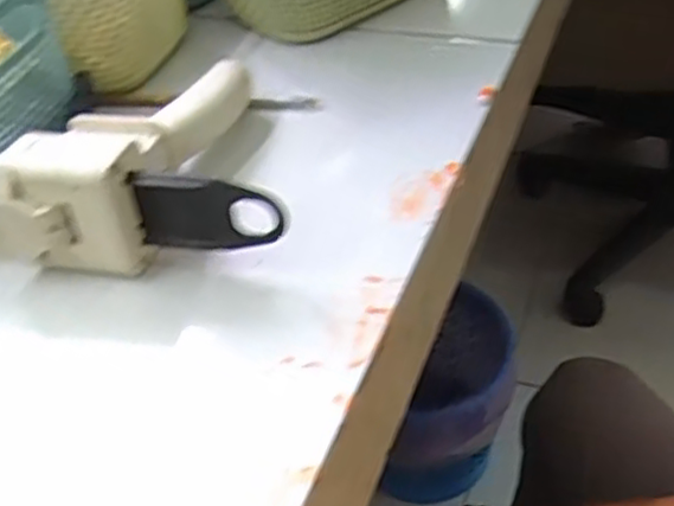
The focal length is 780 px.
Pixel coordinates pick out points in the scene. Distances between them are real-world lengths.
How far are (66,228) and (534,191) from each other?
50.74 inches

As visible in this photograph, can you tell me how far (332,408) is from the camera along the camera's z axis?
0.301 metres

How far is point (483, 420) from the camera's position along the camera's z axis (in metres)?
0.962

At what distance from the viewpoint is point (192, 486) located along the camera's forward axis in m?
0.282

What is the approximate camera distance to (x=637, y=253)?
4.443 feet

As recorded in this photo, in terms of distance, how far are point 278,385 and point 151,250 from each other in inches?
3.81

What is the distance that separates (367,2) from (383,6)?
14 mm

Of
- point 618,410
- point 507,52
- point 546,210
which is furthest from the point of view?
point 546,210

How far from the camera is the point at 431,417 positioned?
972 mm

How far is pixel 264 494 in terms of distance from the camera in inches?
10.81

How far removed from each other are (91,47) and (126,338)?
19.6 cm

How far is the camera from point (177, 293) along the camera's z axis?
14.06 inches

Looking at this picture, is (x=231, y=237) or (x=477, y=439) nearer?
(x=231, y=237)

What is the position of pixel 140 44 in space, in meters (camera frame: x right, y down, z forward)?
(-0.119, -0.125, 0.479)

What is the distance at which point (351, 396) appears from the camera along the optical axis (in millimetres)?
304

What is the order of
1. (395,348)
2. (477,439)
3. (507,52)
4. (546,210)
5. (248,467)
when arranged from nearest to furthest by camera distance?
(248,467), (395,348), (507,52), (477,439), (546,210)

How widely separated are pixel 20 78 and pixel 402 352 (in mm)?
235

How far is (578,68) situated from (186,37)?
642mm

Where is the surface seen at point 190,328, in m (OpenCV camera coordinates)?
(-0.064, 0.033, 0.341)

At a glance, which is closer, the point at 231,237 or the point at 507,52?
the point at 231,237

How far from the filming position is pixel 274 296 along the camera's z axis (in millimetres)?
348

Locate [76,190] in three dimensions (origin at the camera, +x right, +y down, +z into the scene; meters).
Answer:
(-0.111, -0.026, 0.335)

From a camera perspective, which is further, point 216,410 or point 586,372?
point 586,372
